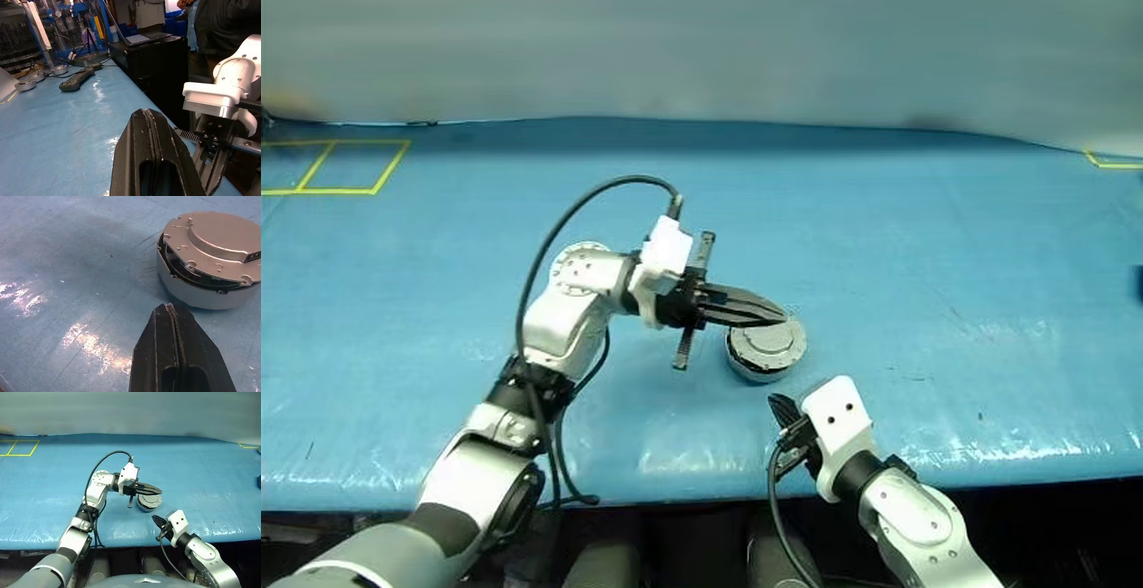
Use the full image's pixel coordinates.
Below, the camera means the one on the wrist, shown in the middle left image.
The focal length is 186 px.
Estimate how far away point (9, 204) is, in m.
0.258
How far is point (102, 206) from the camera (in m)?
0.254
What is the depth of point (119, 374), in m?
0.129
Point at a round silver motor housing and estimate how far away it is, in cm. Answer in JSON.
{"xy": [205, 296], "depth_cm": 13.4}
